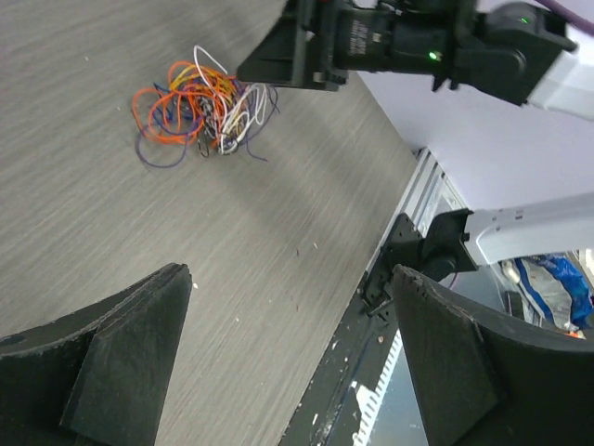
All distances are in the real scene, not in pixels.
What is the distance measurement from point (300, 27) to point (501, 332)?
32.6 cm

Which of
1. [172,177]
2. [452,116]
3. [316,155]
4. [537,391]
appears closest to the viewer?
[537,391]

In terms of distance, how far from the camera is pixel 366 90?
69.4 cm

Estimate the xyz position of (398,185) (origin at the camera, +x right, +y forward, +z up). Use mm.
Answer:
(189, 684, 74)

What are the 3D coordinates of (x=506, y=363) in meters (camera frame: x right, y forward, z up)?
(0.040, 0.069, -0.027)

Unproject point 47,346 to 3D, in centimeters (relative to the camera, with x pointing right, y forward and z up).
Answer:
(-4.6, 6.7, -2.2)

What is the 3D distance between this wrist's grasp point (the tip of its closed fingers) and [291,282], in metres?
0.326

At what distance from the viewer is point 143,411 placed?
0.337ft

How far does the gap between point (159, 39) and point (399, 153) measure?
47.0 centimetres

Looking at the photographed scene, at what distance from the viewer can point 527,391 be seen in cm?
6.3

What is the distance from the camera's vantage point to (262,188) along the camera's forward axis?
18.74 inches

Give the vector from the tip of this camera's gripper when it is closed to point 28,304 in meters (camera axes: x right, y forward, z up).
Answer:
(-0.216, 0.144, -0.046)

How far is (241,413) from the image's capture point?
38.5 centimetres

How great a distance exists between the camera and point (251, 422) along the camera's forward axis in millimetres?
390

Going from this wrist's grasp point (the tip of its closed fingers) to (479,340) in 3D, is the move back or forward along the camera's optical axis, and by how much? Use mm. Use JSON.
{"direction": "back", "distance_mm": 70}

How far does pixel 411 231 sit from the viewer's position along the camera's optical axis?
65.4 cm

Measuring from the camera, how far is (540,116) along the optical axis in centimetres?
63.1

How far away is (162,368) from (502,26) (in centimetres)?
33.8

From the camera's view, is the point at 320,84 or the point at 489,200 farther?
the point at 489,200

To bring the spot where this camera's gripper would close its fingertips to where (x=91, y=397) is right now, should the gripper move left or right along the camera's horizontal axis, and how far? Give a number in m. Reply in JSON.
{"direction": "left", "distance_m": 0.041}

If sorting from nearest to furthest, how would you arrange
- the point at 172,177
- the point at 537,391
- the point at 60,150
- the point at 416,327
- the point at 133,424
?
the point at 537,391 < the point at 133,424 < the point at 416,327 < the point at 60,150 < the point at 172,177

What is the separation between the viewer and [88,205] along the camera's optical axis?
1.112 feet

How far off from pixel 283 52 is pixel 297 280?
0.270 m

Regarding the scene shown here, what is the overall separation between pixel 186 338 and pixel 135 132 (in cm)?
22.2

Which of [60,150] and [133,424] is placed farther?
[60,150]

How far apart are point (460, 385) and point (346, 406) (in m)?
0.435

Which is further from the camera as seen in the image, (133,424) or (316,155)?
(316,155)
